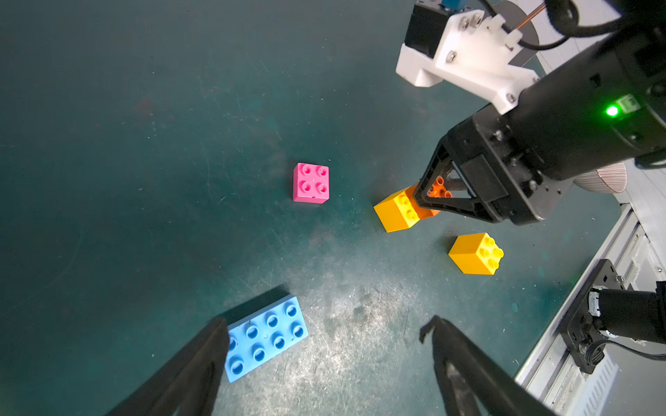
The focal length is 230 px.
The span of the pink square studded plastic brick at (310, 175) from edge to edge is 3.4 cm.
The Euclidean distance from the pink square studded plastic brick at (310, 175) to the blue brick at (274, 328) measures 12.3 cm.
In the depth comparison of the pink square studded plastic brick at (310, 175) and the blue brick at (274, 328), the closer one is the blue brick.
